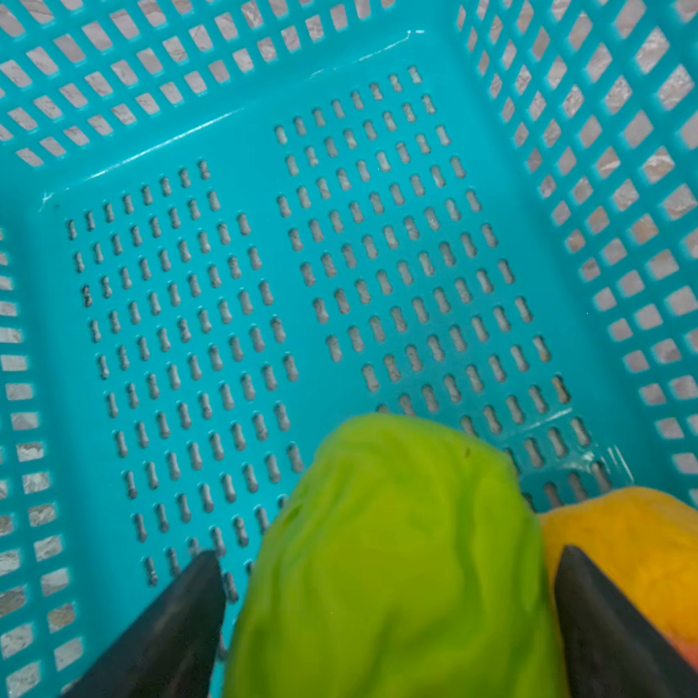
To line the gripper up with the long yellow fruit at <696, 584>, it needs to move 6.4 centimetres right.
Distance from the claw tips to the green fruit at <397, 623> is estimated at 2.1 centimetres.
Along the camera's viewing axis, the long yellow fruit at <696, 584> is 9.2 centimetres out.
